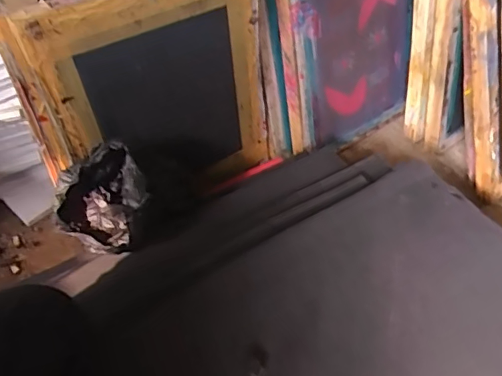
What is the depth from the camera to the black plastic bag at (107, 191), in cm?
73.8
